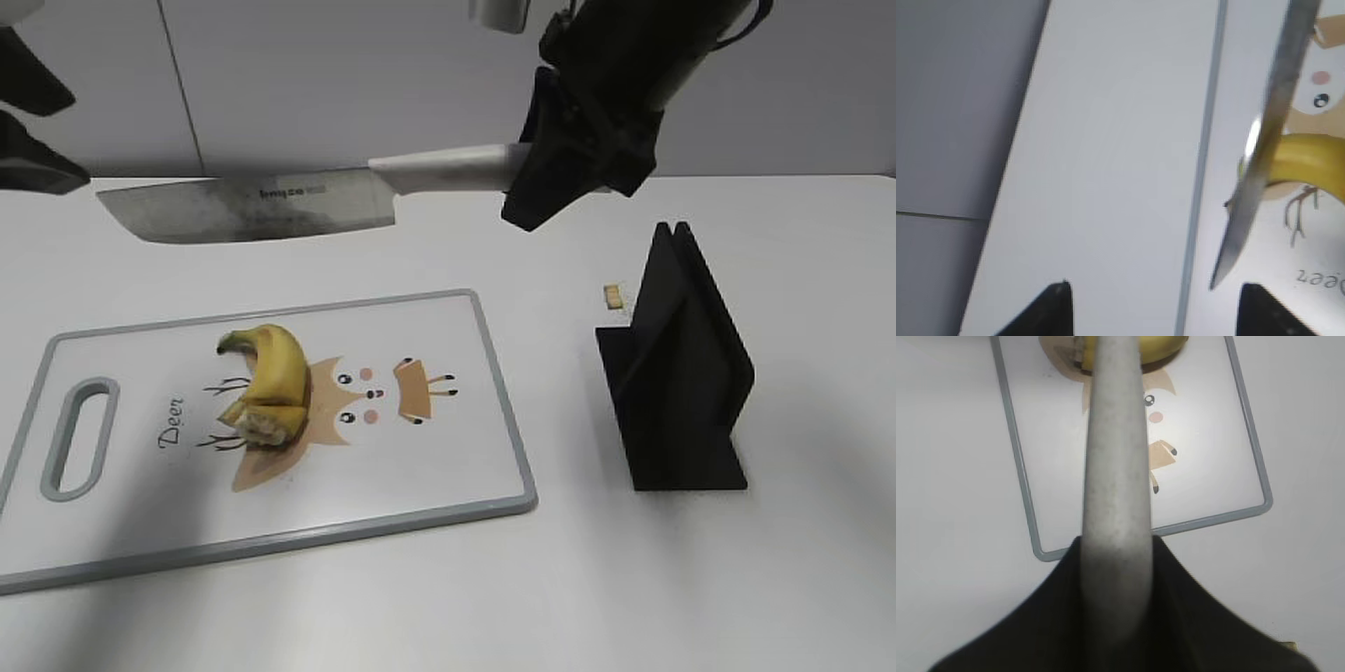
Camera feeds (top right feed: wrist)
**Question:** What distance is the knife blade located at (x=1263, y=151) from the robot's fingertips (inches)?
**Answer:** 8.7 inches

